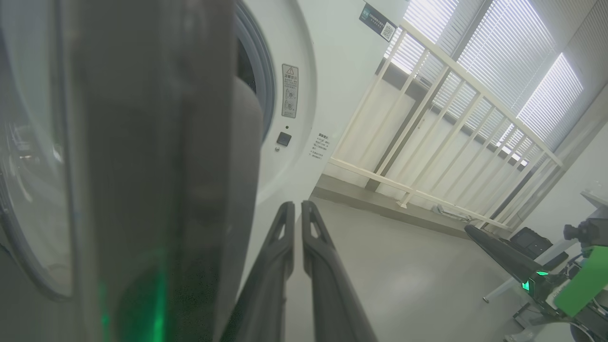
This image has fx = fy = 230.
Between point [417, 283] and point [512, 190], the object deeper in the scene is point [512, 190].
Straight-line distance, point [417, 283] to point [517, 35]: 1.7 metres.
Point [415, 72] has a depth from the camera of 1.4 metres.
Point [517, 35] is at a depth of 1.4 metres.
